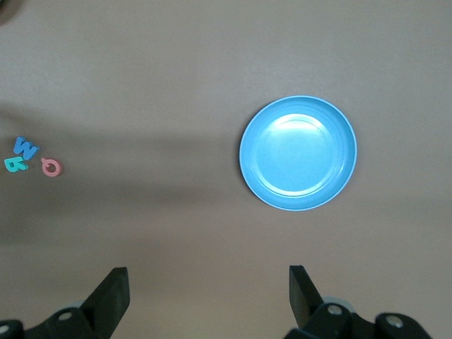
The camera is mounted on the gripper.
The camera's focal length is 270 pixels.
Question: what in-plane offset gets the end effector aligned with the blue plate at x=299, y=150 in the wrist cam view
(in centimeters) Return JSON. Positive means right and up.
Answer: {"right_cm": 14.0, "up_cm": 5.8}

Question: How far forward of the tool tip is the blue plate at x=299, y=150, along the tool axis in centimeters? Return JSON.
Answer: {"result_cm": 32.5}

